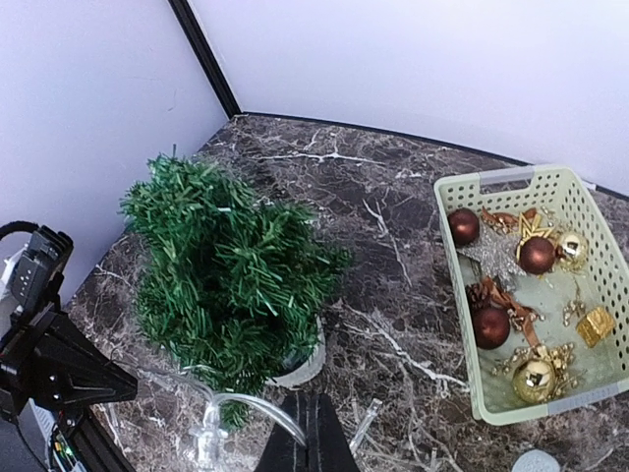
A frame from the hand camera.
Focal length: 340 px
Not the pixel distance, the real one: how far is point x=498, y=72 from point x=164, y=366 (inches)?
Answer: Best guess: 26.4 in.
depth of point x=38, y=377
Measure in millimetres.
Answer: Roughly 169 mm.
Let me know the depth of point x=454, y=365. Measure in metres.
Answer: 0.340 m from the camera.
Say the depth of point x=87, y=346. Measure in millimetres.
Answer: Somewhere near 204 mm.
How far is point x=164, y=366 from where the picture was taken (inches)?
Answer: I'd say 17.4 in.
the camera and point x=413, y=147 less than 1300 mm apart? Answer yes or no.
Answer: yes
